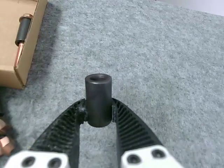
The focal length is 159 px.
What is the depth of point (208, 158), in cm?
18.8
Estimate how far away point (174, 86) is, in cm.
22.1
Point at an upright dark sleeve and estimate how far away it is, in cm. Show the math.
Position in the image: (99, 99)
Edge pixels: (98, 73), (99, 127)
Apparent span = sqrt((99 - 98)^2 + (127 - 73)^2) = 54 px
Real span: about 4.1 cm
Distance from the camera = focal length * real span / apparent span = 159 * 4.1 / 54 = 12.1 cm
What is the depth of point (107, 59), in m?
0.217
